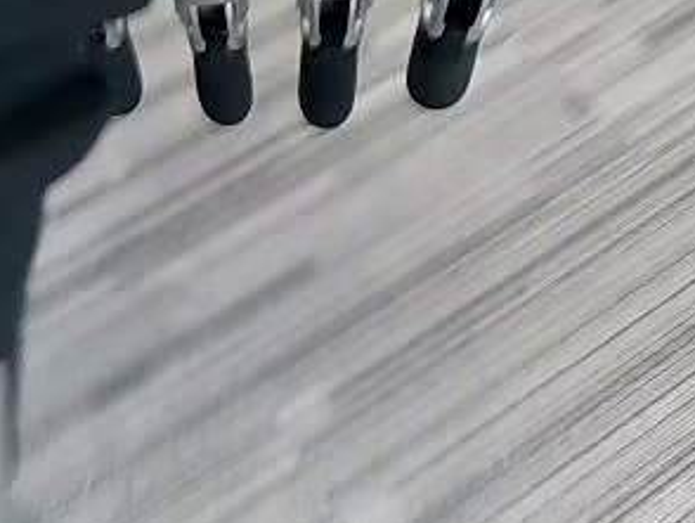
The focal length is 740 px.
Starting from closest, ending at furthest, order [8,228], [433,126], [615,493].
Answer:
[8,228] < [615,493] < [433,126]

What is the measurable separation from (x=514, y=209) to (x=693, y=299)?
16.5 cm

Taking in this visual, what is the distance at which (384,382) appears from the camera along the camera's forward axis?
2.060ft

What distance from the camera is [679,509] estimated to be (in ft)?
1.928

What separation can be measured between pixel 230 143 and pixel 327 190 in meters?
0.112

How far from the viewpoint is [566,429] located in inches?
24.16

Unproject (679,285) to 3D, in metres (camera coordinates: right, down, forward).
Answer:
(0.280, 0.022, 0.674)

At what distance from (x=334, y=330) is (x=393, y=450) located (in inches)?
4.50

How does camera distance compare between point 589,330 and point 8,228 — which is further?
point 589,330

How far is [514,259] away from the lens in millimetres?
684

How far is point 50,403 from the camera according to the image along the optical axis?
1.983 ft

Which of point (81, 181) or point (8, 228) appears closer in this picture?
point (8, 228)

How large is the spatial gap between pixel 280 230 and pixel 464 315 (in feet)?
0.601

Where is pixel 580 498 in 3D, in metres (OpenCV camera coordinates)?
(0.176, 0.182, 0.590)

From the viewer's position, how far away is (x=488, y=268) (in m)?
0.678

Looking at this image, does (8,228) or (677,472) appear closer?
(8,228)

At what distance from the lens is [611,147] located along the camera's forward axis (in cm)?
74.2

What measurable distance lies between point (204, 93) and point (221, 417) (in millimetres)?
476

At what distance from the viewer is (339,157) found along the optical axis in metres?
0.732

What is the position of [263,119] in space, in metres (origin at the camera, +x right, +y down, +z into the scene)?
(-0.086, -0.143, 0.751)

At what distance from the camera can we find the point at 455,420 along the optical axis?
61.4 centimetres

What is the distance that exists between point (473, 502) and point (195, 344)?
262mm

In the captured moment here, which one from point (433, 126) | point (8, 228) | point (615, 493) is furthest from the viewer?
point (433, 126)
